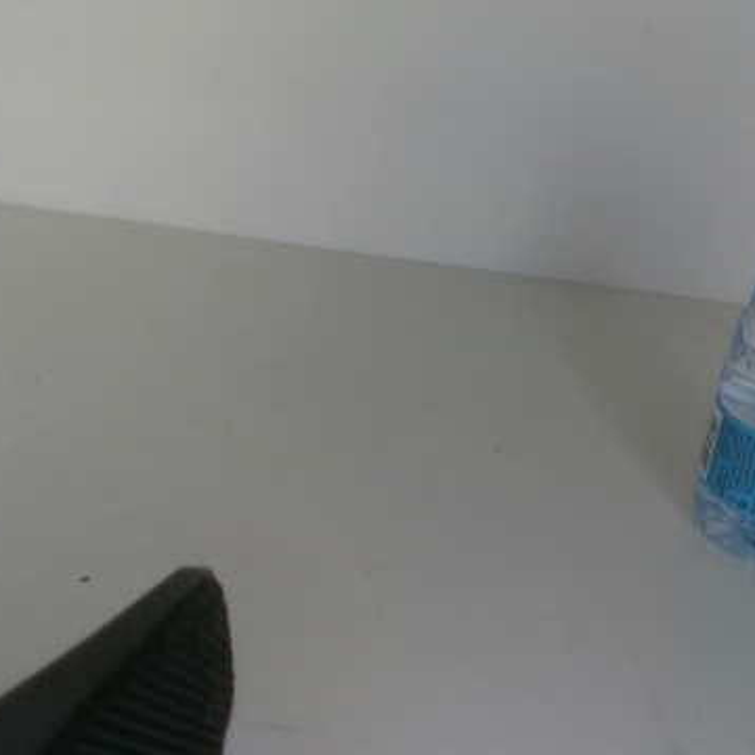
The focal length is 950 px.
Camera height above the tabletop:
0.238 meters.
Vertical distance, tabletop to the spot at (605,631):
0.000 meters.
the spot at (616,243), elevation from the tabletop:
0.034 meters.
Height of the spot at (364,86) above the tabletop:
0.116 meters.
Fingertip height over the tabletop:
0.154 meters.
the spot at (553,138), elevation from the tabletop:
0.098 meters.
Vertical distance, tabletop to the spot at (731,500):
0.030 meters.
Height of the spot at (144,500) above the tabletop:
0.000 meters.
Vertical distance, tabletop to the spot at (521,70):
0.137 meters.
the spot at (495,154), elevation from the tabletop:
0.083 meters.
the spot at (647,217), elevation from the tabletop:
0.055 meters.
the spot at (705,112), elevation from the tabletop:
0.125 meters.
